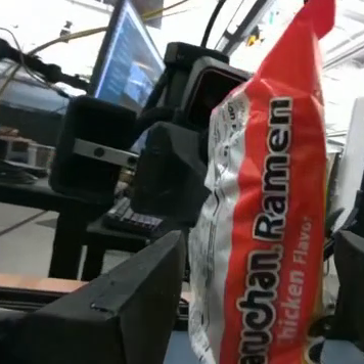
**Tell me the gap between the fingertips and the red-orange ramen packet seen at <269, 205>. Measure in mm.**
22

